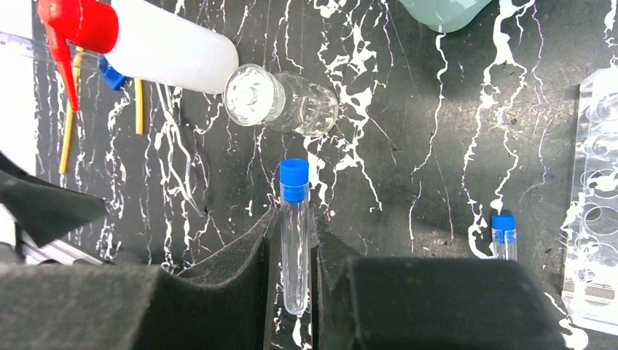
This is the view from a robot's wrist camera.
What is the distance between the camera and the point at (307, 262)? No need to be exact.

Around 6 in.

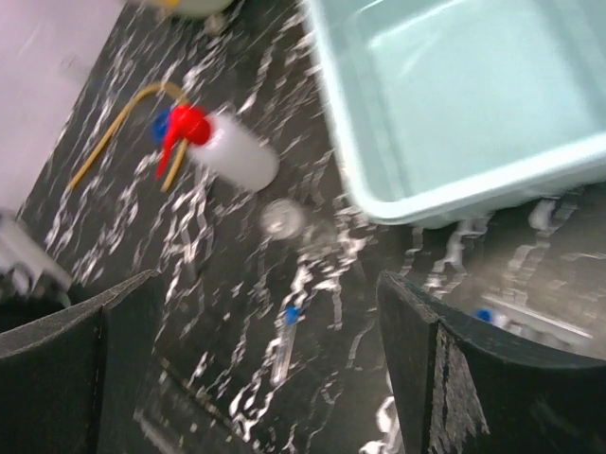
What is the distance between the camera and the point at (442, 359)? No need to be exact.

Around 3 in.

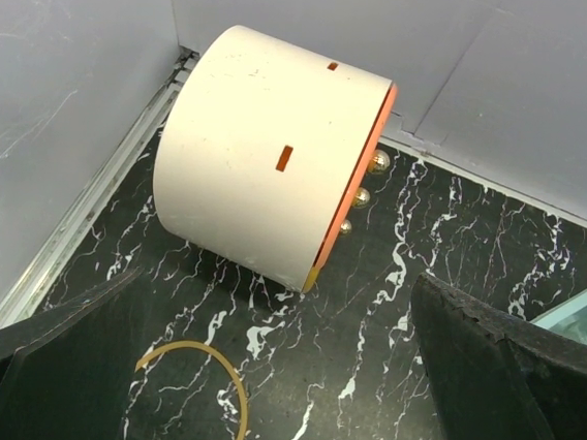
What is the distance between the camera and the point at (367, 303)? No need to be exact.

Around 23 in.

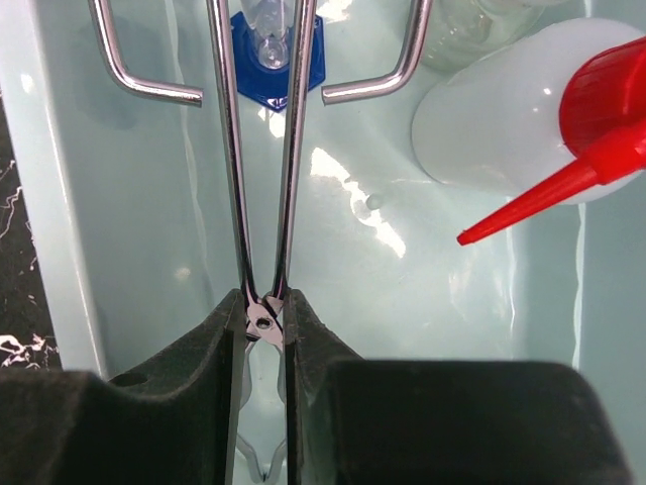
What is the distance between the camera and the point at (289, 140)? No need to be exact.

Around 5 in.

